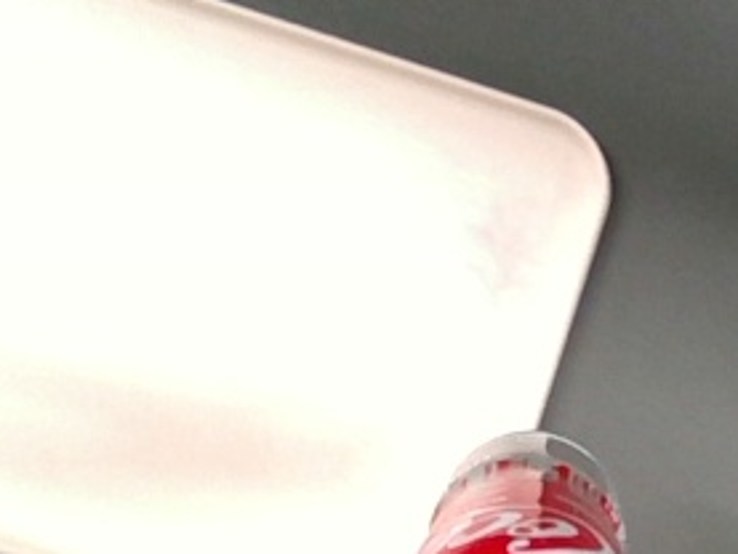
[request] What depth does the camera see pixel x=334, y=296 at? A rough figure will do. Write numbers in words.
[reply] Nineteen inches.
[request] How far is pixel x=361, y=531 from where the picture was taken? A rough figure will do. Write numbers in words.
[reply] Nineteen inches.
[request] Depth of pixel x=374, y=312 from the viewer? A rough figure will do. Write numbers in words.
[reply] Nineteen inches.
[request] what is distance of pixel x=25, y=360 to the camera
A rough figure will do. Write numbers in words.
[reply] Twenty inches.
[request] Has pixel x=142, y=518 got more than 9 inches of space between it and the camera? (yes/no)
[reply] Yes.
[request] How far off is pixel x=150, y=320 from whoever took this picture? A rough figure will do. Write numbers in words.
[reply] Nineteen inches.
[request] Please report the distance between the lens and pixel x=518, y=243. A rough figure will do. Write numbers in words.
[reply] Eighteen inches.
